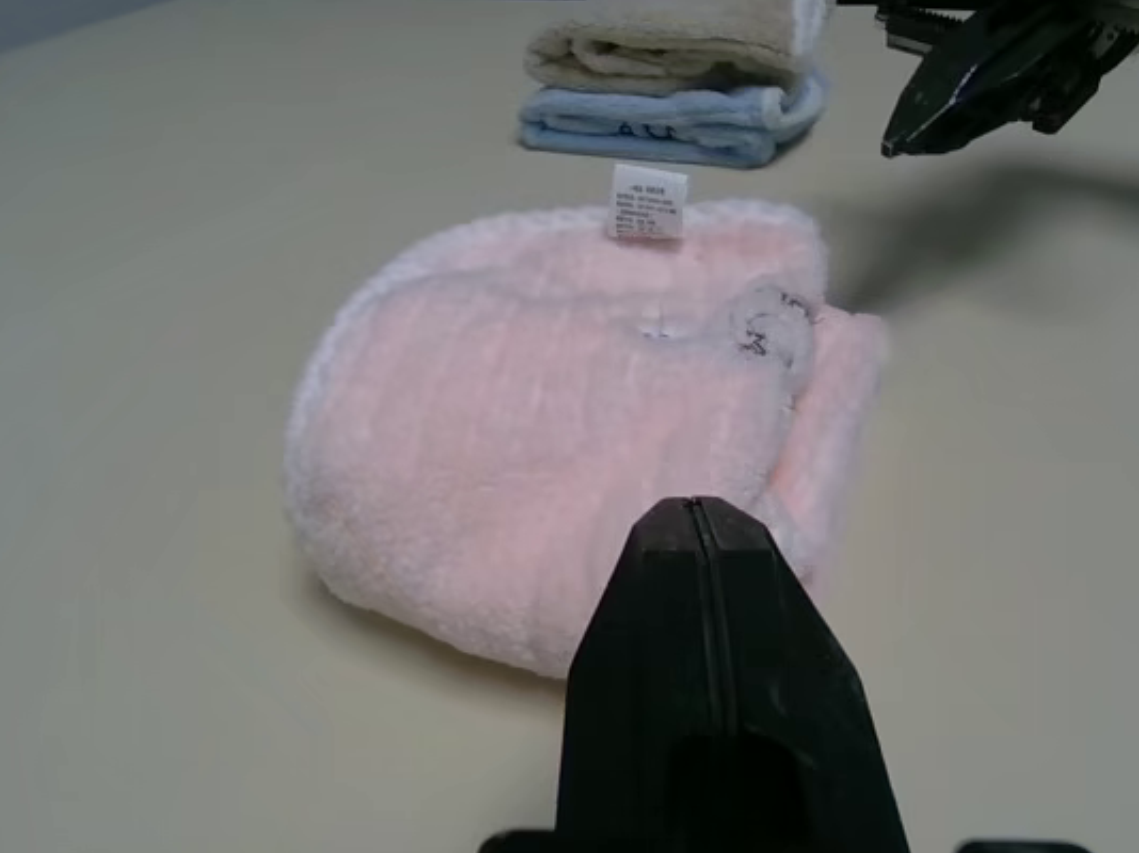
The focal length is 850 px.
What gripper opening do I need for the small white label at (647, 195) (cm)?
Somewhere near 2.3 centimetres.

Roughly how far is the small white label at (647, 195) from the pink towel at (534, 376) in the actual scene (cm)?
Roughly 8.7 centimetres in a straight line.

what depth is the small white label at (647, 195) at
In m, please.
The small white label at (647, 195) sits about 0.272 metres away.

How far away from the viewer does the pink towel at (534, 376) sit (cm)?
Roughly 22.2 centimetres from the viewpoint.

